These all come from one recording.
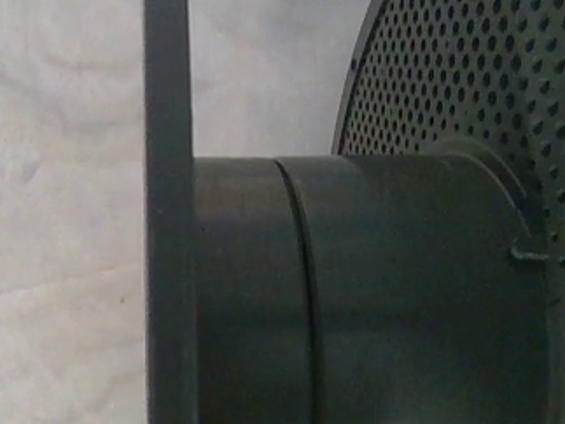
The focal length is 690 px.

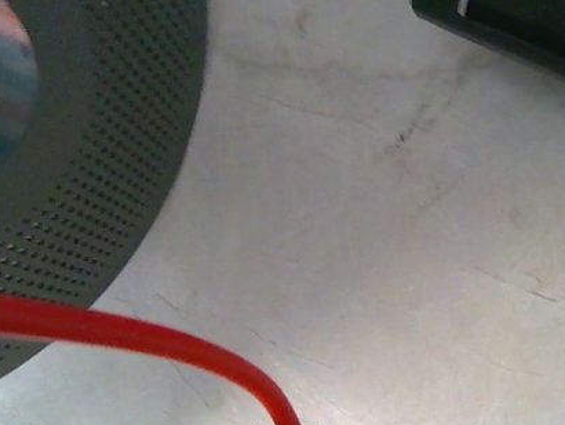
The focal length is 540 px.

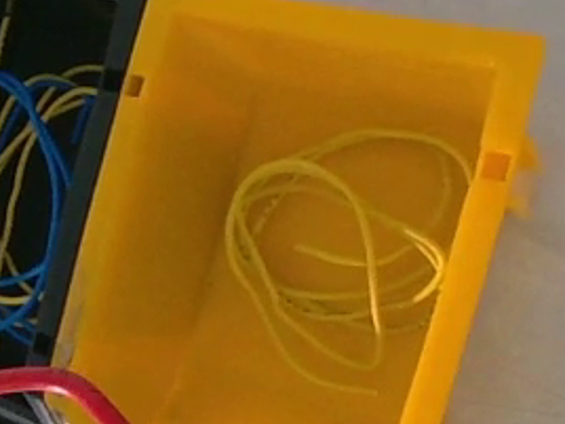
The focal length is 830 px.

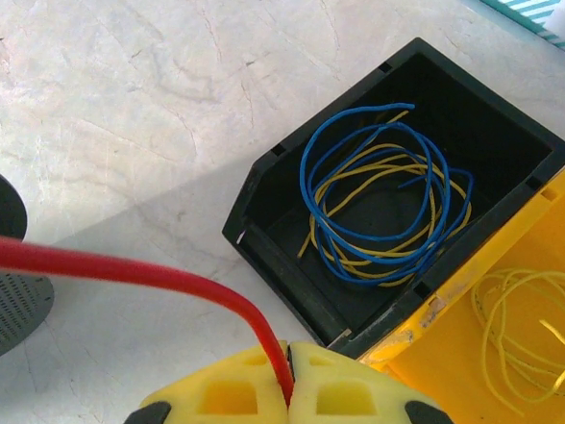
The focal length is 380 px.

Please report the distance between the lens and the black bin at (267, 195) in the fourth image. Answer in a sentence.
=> Its depth is about 247 millimetres.
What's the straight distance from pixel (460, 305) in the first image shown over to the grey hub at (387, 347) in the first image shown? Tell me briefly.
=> 14 millimetres
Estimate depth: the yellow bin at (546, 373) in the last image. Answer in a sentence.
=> The yellow bin at (546, 373) in the last image sits about 226 millimetres away.
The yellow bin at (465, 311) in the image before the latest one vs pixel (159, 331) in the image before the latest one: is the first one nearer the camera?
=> Yep
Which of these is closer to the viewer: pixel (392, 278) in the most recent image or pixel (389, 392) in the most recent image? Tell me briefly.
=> Going with pixel (389, 392) in the most recent image.
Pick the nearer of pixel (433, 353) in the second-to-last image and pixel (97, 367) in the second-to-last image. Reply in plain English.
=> Pixel (433, 353) in the second-to-last image, by the look of it.
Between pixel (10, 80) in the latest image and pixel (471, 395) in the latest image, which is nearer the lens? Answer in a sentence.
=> That would be pixel (471, 395) in the latest image.
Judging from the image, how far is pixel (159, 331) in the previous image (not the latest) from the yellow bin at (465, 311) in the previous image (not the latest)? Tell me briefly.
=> Somewhere around 122 millimetres.
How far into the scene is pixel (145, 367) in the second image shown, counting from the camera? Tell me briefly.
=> Looks like 245 millimetres.
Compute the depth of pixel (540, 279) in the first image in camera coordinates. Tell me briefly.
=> 115 millimetres from the camera.
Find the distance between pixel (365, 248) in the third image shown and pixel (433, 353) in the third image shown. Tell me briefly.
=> Close to 69 millimetres.
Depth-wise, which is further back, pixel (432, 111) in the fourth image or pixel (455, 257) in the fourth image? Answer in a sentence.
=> Pixel (432, 111) in the fourth image is further away.
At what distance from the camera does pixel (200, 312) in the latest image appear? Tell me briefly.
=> 274 millimetres from the camera.
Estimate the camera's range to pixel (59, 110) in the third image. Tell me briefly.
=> Looks like 337 millimetres.
